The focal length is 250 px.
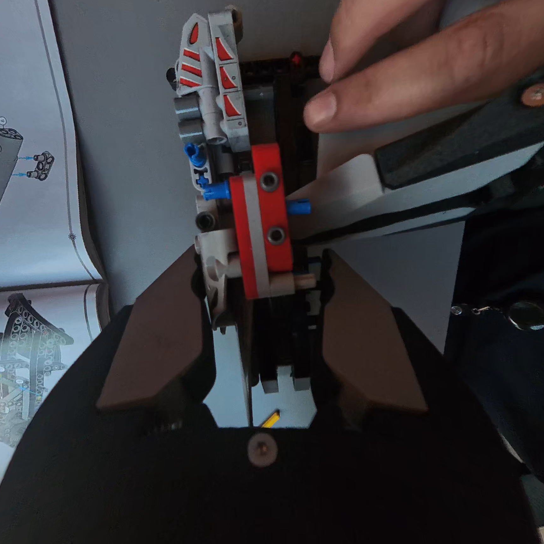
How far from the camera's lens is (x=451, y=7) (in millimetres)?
91

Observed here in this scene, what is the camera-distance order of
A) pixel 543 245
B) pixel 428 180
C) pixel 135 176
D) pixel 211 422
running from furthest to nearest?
pixel 543 245
pixel 135 176
pixel 428 180
pixel 211 422

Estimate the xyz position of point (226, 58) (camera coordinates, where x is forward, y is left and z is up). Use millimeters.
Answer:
(86, 16, 72)

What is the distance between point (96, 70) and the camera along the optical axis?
0.461 feet

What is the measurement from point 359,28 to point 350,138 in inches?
1.26

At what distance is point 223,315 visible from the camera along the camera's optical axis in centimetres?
9.7

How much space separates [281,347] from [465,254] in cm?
26.8

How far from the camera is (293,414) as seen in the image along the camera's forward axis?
199mm

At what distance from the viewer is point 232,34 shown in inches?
3.45

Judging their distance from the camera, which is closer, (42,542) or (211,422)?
(42,542)

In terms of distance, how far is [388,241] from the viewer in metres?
0.18

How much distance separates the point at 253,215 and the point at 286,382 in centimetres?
15.4

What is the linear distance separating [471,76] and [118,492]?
13.2 cm

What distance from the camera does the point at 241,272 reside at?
0.267 feet

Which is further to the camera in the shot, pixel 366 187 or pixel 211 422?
pixel 366 187

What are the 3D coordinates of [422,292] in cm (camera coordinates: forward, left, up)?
(18.7, -10.8, -1.5)

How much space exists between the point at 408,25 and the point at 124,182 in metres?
0.16

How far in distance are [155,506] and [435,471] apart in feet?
0.17

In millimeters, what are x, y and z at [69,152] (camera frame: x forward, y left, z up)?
(144, 118, 69)

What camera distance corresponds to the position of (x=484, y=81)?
77mm

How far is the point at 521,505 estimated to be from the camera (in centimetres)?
4.7

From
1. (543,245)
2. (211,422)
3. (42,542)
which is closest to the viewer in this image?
(42,542)

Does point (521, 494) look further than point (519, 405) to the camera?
No
